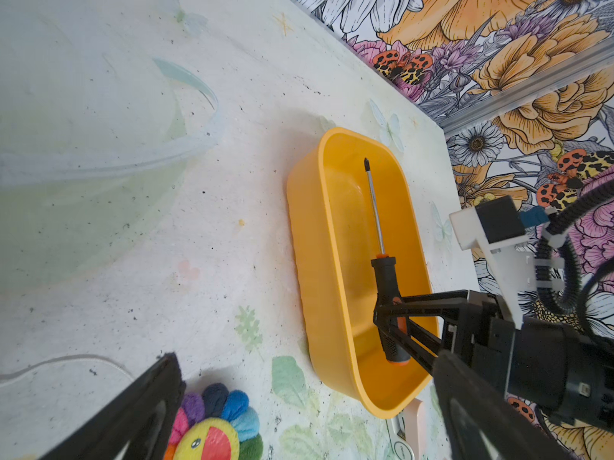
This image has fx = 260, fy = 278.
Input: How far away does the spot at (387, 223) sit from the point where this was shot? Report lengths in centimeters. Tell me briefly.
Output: The spot at (387, 223) sits 35.1 centimetres from the camera.
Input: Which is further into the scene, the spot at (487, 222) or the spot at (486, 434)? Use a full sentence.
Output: Of the pair the spot at (487, 222) and the spot at (486, 434), the one farther out is the spot at (487, 222).
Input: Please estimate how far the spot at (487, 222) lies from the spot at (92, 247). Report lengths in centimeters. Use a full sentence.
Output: The estimated distance from the spot at (92, 247) to the spot at (487, 222) is 28.1 centimetres.
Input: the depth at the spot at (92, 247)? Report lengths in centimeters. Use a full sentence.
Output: In camera coordinates, the spot at (92, 247) has a depth of 16.3 centimetres.
